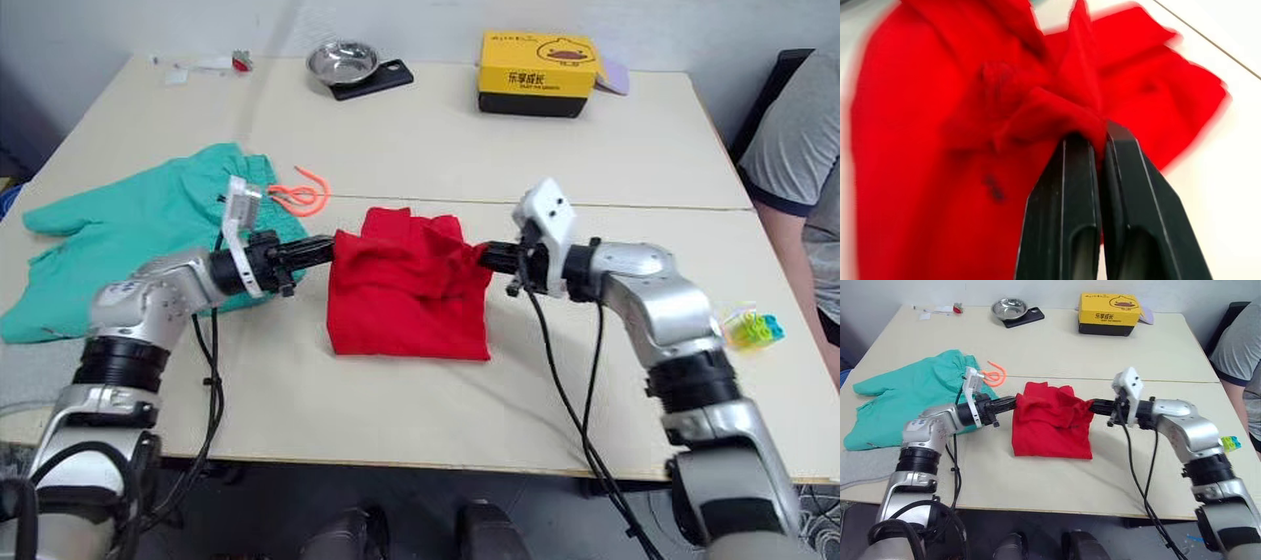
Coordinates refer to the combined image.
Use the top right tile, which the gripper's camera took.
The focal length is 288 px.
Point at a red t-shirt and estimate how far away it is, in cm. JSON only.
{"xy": [950, 148], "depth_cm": 16.1}
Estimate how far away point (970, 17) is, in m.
0.191
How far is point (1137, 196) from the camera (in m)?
0.061
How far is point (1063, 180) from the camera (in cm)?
6.4
